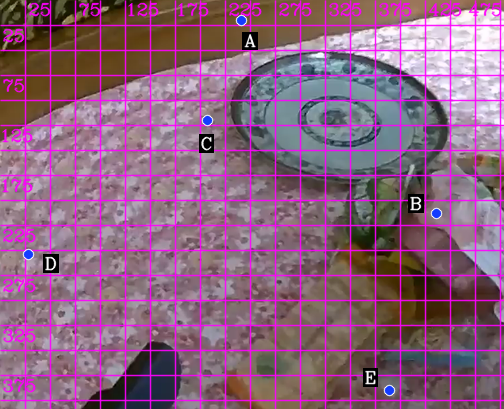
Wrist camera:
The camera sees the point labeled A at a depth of 13.8 inches.
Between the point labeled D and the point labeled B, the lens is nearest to the point labeled B.
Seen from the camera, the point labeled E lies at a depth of 7.1 inches.
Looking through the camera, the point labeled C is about 13.2 inches away.
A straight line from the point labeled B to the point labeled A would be 10.3 inches long.
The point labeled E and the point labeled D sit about 9.7 inches from each other.
